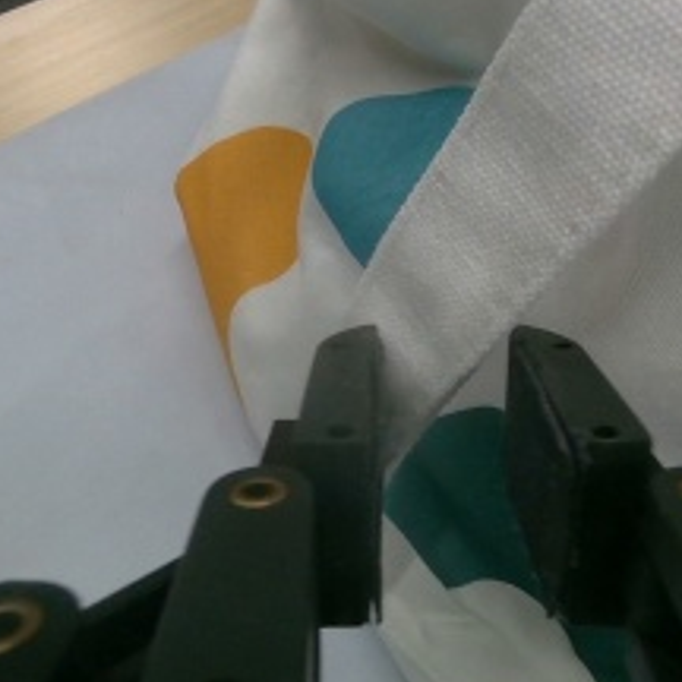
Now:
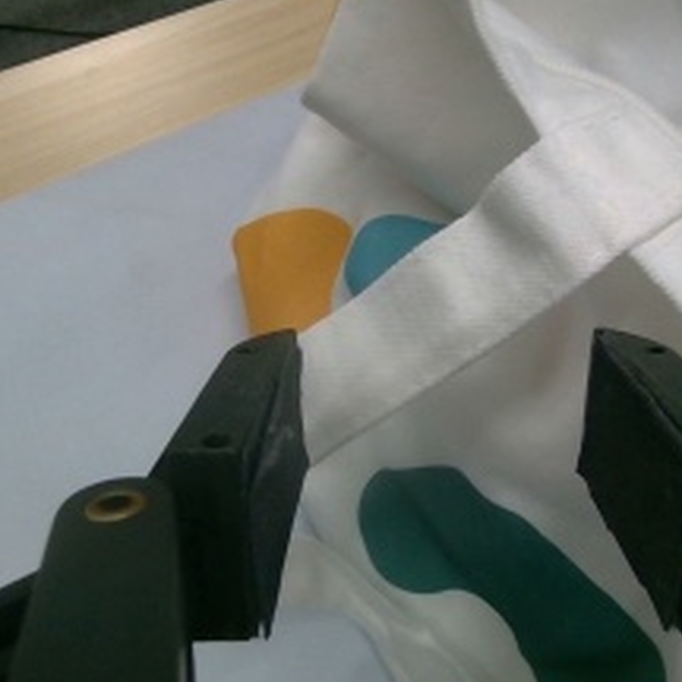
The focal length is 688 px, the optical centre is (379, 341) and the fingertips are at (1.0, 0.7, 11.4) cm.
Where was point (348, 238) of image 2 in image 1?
[310, 149]
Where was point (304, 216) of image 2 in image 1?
[254, 138]
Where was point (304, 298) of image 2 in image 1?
[264, 233]
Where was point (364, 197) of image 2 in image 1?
[324, 96]
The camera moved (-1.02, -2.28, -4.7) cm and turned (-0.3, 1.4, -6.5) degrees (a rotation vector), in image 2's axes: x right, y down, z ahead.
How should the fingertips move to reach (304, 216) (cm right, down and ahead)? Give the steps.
Match in image 1: (254, 138)
Lens distortion: small
Corrected for the turn = (254, 138) rotated by (0.3, -1.4, 6.5) degrees = (261, 119)
Parallax in y = 119 - 216 = -97 px
Pixels from centre = 119 - 341 = -222 px
Depth = (focal length * move down - pixels from centre * move ahead) / parallax = (688 * (-2.28) - (-222) * (-4.7)) / (-97) = (-1568.64 - 1043.4) / (-97) = -2612.04 / (-97) = 26.9 cm
Right of the camera = (x - centre x) * depth / focal length = (304 - 379) * 26.9 / 688 = -2.9 cm
Down from the camera = (y - centre y) * depth / focal length = (216 - 341) * 26.9 / 688 = -4.9 cm
From the fingertips = (right, down, depth) - fingertips = (-2.9, -4.9, 26.9) - (1.0, 0.7, 11.4) = (-3.9, -5.6, 15.5) cm
Between the fingers? no
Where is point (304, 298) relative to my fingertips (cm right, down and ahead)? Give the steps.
Match in image 1: (264, 233)
Lens distortion: small
Corrected for the turn = (264, 233) rotated by (0.3, -1.4, 6.5) degrees = (260, 216)
Parallax in y = 216 - 298 = -82 px
Pixels from centre = 216 - 341 = -125 px
Depth = (focal length * move down - pixels from centre * move ahead) / parallax = (688 * (-2.28) - (-125) * (-4.7)) / (-82) = (-1568.64 - 587.5) / (-82) = -2156.14 / (-82) = 26.3 cm
Right of the camera = (x - centre x) * depth / focal length = (304 - 379) * 26.3 / 688 = -2.9 cm
Down from the camera = (y - centre y) * depth / focal length = (298 - 341) * 26.3 / 688 = -1.6 cm
From the fingertips = (right, down, depth) - fingertips = (-2.9, -1.6, 26.3) - (1.0, 0.7, 11.4) = (-3.9, -2.3, 14.9) cm
Between the fingers? no
